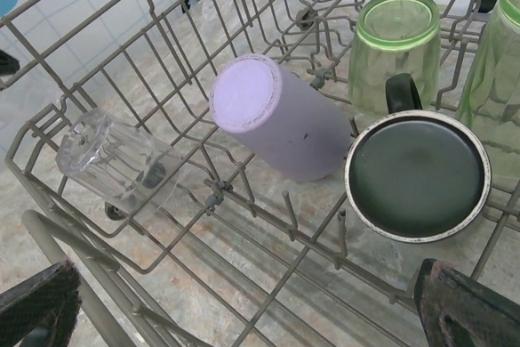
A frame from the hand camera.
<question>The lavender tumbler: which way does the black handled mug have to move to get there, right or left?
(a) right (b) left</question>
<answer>(b)</answer>
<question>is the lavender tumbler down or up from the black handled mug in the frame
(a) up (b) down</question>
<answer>(a)</answer>
